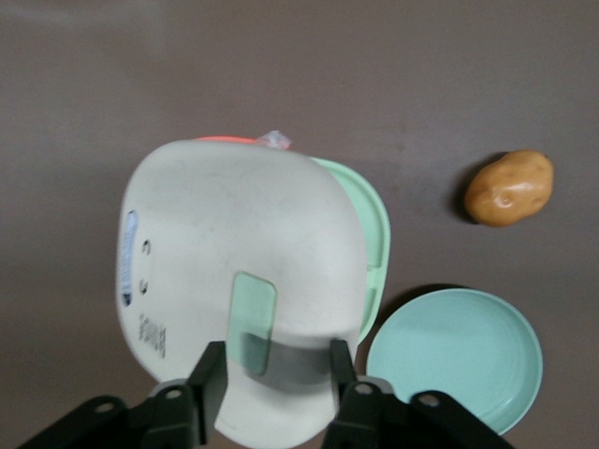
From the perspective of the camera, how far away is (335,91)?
406 mm

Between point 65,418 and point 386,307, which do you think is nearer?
point 65,418

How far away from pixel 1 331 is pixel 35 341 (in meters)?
0.046

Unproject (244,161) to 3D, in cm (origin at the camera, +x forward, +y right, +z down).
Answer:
(16.5, -2.7, -2.9)

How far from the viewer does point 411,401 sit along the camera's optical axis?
103mm

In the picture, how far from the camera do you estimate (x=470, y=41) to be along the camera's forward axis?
391 mm

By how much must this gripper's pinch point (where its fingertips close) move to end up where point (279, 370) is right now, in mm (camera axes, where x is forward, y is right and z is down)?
(-2, -1, 9)

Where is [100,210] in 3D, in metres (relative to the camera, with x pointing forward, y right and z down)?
(0.438, -0.249, -0.019)

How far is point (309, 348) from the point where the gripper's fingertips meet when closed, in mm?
14

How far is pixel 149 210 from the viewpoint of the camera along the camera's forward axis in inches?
7.81

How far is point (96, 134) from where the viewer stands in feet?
1.405

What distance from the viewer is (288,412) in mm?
157

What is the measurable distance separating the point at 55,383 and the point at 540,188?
0.619 meters

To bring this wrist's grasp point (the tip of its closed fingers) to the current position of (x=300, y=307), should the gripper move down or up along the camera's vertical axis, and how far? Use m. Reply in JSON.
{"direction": "up", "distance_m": 0.020}

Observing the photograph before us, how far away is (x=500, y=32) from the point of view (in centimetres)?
38.7

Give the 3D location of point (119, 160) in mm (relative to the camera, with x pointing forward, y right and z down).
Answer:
(430, -221, -78)

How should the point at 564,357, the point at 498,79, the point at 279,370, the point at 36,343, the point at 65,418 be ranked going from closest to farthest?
the point at 65,418 → the point at 279,370 → the point at 498,79 → the point at 564,357 → the point at 36,343

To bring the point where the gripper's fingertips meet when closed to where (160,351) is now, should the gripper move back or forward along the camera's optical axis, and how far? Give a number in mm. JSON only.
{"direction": "forward", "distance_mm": 40}

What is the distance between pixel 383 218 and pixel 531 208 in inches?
7.79

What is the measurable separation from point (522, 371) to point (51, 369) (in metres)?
0.587

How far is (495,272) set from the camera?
0.419 meters

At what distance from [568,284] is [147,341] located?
451mm

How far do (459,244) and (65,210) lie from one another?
477mm

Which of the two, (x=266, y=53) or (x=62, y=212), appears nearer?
(x=266, y=53)

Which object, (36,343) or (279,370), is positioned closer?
(279,370)

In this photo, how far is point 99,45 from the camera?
416 millimetres

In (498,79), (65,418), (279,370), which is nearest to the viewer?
(65,418)
